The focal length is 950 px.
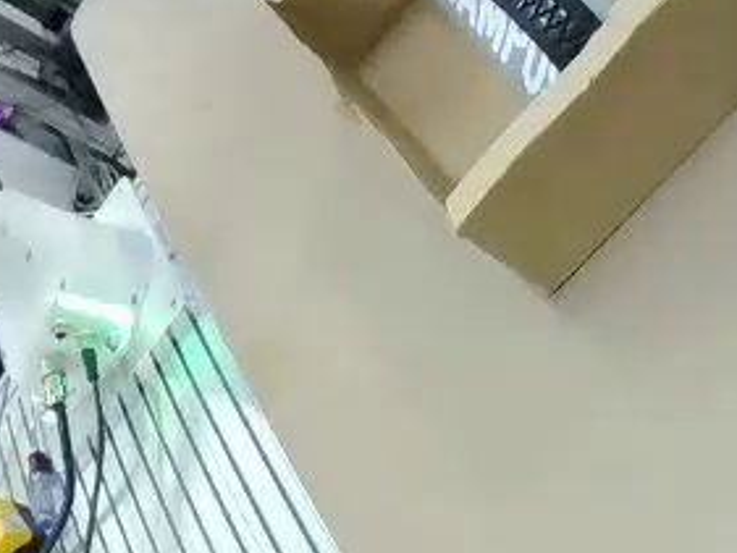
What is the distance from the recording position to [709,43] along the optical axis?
383mm

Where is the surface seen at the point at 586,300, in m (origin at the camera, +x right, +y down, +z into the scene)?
(0.101, 0.011, 0.437)

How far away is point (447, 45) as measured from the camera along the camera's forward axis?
563mm

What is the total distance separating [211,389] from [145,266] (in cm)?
17.2

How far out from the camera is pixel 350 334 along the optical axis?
1.748ft

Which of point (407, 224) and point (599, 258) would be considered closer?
point (599, 258)

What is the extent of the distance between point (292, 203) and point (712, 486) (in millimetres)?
336

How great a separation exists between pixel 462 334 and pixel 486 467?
7.2 centimetres

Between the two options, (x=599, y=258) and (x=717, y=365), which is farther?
(x=599, y=258)

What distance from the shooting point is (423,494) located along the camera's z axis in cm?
46.0

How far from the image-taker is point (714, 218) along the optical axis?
40.5cm

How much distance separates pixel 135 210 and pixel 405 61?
0.471 m

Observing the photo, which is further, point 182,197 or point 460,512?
point 182,197

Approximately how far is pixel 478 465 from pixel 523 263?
0.327 feet

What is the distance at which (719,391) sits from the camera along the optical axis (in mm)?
376

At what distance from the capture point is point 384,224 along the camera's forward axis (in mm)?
544

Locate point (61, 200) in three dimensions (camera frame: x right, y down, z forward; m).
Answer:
(-0.845, -0.217, 2.528)

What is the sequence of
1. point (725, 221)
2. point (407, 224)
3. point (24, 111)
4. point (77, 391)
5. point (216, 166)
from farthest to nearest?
point (24, 111) → point (77, 391) → point (216, 166) → point (407, 224) → point (725, 221)

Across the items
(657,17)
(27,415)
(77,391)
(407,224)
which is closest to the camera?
(657,17)

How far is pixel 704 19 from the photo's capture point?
372 mm

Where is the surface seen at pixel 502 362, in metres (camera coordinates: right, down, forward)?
(0.065, 0.042, 0.456)

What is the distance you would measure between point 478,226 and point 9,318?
0.627 m

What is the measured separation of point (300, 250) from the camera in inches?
23.10
